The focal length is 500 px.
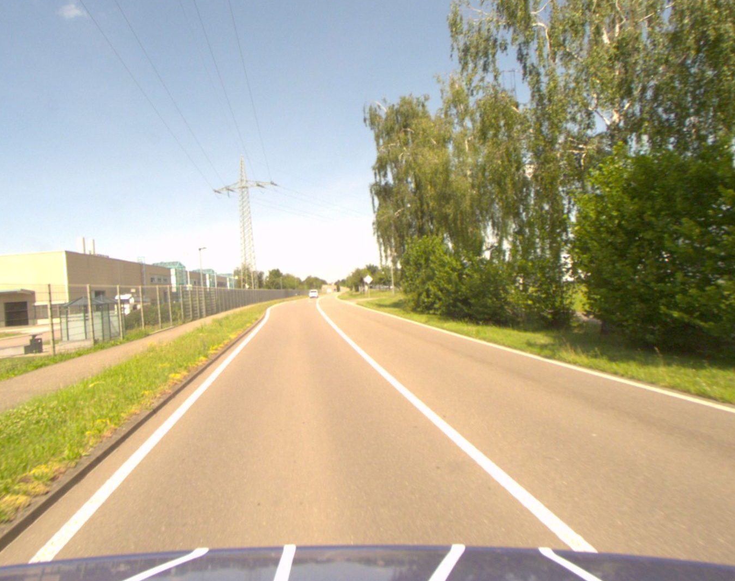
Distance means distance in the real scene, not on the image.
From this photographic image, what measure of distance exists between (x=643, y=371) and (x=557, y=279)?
6457 mm

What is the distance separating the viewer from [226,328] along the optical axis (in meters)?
20.1

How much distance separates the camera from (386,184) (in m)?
35.7

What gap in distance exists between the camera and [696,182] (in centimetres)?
959

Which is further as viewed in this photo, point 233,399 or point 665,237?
point 665,237

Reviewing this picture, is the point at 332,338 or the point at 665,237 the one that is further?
the point at 332,338

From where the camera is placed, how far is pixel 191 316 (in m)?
27.8

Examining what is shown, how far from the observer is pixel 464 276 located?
22.5 meters

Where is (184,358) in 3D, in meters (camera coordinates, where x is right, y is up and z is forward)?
(-4.14, -1.54, 10.67)

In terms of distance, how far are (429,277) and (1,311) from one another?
20758 millimetres

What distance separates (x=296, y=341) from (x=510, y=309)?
805 cm

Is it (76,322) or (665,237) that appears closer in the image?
(665,237)

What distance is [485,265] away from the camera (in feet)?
67.6

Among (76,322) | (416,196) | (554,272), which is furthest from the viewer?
(416,196)

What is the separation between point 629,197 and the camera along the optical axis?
11.5 metres

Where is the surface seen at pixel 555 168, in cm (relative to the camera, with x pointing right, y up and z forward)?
(476, 318, 1402)

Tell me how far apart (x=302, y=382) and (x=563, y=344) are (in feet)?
24.8

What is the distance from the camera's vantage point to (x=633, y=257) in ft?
35.1

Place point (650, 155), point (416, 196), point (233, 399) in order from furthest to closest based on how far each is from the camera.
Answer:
point (416, 196) > point (650, 155) > point (233, 399)

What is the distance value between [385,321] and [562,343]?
10.6 metres

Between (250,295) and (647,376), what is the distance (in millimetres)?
57380

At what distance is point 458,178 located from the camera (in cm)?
2175

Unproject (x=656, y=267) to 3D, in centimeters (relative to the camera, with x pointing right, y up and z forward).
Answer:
(555, 45, 1085)
